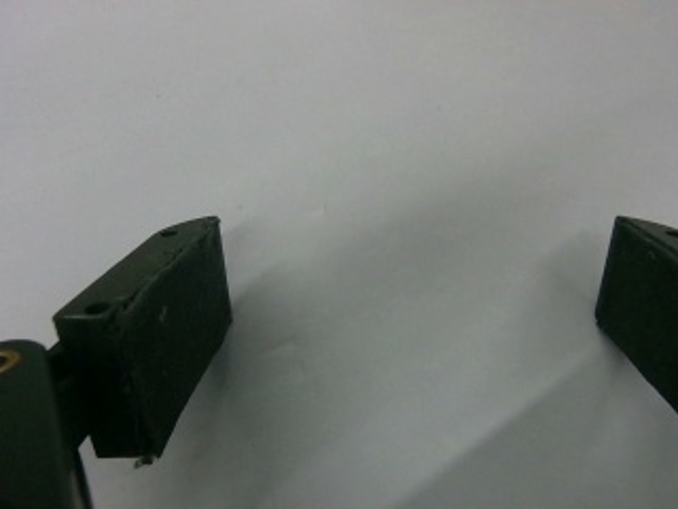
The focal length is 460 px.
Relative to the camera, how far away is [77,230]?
4.53 inches

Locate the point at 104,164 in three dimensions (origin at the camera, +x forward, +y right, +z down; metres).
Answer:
(0.122, -0.059, -0.023)

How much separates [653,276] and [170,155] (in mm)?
111

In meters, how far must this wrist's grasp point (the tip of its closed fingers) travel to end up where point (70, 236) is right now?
0.08

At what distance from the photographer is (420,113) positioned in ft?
0.39

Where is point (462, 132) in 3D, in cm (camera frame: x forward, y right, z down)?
(11.7, 3.2, -3.2)

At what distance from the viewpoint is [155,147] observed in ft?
0.40

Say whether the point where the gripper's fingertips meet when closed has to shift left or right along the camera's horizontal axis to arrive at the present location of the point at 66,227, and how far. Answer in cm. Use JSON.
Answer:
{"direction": "left", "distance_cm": 8.5}

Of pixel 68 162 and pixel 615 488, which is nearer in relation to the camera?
pixel 615 488

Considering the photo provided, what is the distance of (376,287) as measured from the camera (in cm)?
10.2

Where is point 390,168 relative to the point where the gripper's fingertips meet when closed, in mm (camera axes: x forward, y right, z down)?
(4, -7, -23)

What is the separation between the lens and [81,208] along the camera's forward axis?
117 millimetres

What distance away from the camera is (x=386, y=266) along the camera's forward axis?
10.4 centimetres

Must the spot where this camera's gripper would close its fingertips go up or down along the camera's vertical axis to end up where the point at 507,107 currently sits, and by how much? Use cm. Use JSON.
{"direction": "up", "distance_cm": 4.1}

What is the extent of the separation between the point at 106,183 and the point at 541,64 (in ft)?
0.39

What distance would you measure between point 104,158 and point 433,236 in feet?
0.28

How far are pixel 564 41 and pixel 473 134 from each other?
0.04 m

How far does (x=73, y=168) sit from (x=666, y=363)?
5.38 inches

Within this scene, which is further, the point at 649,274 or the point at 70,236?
the point at 70,236

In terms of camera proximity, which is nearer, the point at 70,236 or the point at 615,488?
the point at 615,488

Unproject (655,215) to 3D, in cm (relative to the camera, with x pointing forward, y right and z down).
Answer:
(9.7, 7.2, -0.9)

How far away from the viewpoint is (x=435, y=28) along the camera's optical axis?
13.2 centimetres

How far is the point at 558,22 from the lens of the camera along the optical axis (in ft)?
0.43

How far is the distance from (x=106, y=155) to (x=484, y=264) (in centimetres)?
9.8

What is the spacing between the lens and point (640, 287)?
76 mm
